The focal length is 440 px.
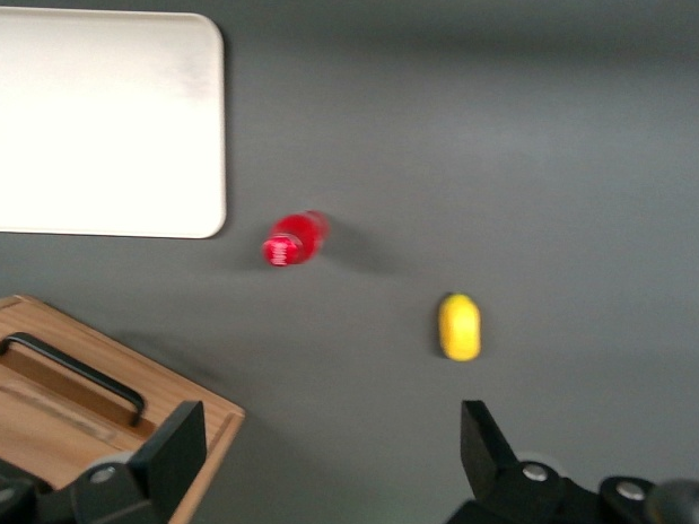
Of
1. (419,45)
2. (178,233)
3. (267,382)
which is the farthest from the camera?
(267,382)

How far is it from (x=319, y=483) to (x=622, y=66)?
0.684 m

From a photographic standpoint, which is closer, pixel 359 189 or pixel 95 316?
pixel 359 189

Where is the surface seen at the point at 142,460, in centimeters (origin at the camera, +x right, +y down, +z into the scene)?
(-5.1, 4.9, 10.7)

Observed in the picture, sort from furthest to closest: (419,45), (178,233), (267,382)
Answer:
(267,382)
(178,233)
(419,45)

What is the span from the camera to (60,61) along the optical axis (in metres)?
0.530

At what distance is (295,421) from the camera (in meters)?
0.611

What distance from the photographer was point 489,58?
1.706 feet

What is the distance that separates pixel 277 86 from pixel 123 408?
1.358 feet

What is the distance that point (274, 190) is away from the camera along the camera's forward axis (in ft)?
1.816

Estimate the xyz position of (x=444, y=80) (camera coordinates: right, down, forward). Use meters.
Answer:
(0.116, -0.221, 0.526)

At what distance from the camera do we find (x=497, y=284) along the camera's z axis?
0.570 m

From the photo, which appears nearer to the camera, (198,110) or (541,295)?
(198,110)

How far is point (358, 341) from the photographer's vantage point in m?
0.587

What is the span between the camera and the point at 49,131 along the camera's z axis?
54.5 centimetres

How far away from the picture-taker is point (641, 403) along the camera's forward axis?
23.52 inches

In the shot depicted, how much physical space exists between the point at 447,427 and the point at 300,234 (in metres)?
0.370

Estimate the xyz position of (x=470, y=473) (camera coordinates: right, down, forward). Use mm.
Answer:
(34, 60, 123)

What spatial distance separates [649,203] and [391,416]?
441 millimetres

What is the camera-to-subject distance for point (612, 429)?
0.605 m

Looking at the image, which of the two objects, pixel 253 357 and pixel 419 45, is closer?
pixel 419 45

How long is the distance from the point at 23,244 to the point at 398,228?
19.37 inches

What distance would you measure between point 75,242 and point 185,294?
15.8 centimetres
